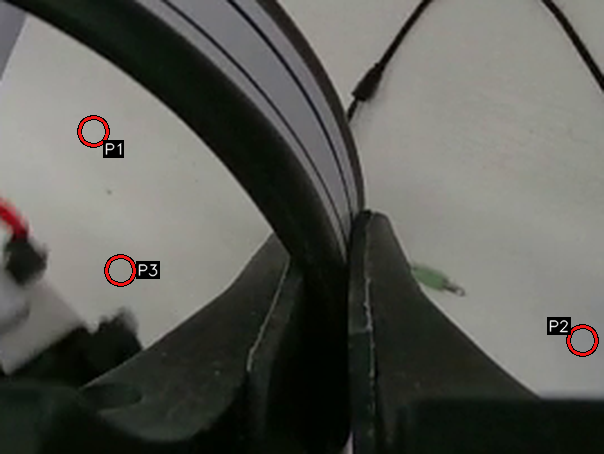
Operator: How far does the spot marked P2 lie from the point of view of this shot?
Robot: 463 mm.
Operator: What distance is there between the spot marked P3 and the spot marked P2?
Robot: 403 mm.
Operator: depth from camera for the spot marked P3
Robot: 736 mm.
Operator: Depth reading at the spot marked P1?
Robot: 800 mm.
